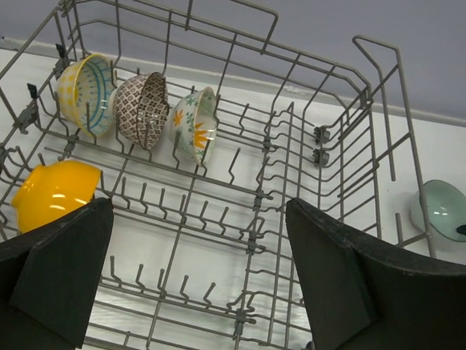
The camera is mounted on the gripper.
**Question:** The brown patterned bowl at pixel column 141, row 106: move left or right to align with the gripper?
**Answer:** right

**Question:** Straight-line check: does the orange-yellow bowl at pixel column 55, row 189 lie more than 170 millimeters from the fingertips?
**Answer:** yes

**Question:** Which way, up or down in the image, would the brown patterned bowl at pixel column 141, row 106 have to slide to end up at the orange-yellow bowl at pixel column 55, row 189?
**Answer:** down

